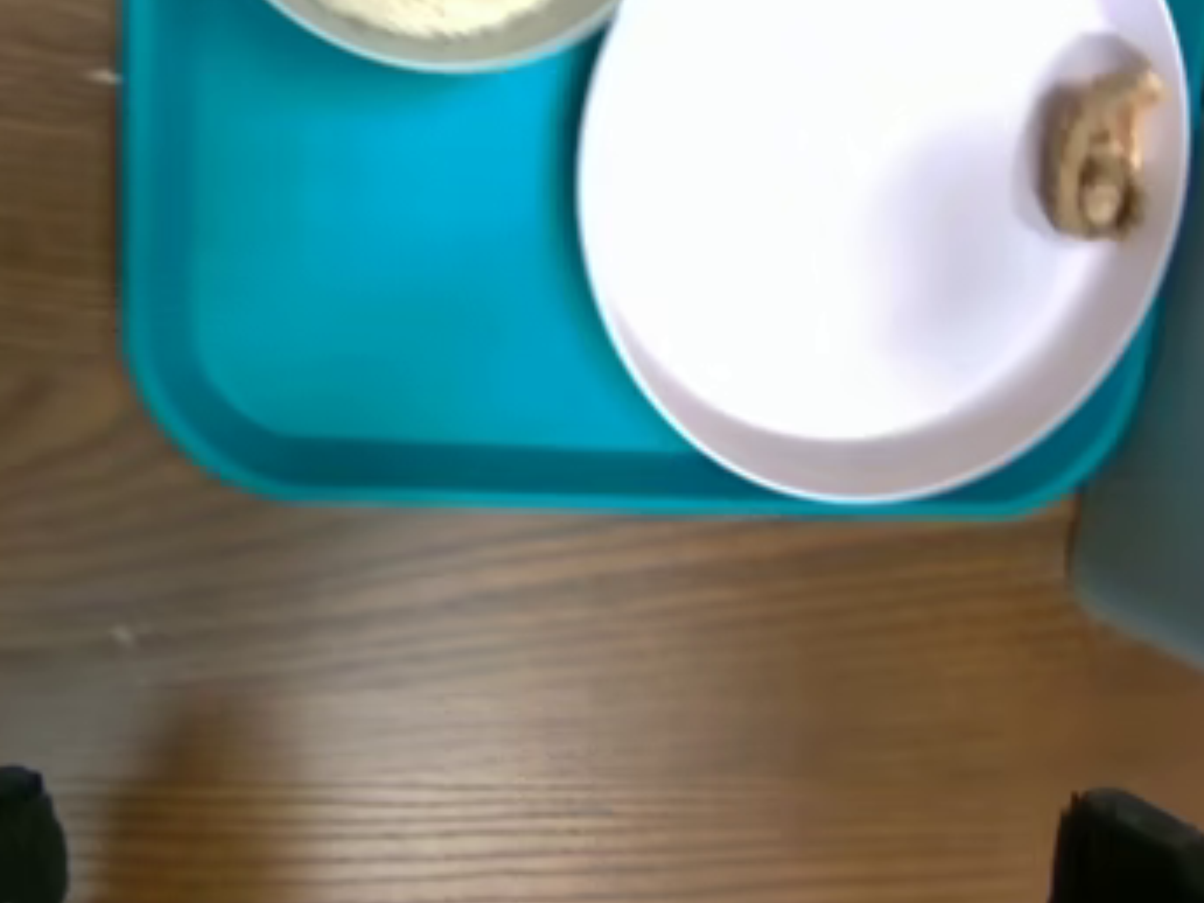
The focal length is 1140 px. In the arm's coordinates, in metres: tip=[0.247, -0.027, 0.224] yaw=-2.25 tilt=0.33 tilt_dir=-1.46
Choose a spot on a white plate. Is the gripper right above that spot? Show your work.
White plate: at (862, 320)
Spot straight below the gripper: (362, 361)
Gap right in the image ~ 0.150 m
Gap up in the image ~ 0.009 m
Image right, in the arm's axes = (cos(yaw), sin(yaw)) = (cos(-2.25), sin(-2.25)) = (-0.628, -0.778)
Image up, in the arm's axes = (-sin(yaw), cos(yaw)) = (0.778, -0.628)
Move = gap right * image right + gap up * image up = 0.150 * (-0.628, -0.778) + 0.009 * (0.778, -0.628) = (-0.087, -0.122) m
Goal = tip + move = (0.247, -0.027) + (-0.087, -0.122) = (0.160, -0.149) m
Length of the move = sqrt((-0.087)**2 + (-0.122)**2) = 0.150 m
Lined up (within 0.02 m)? 0.150 >= 0.02, so no
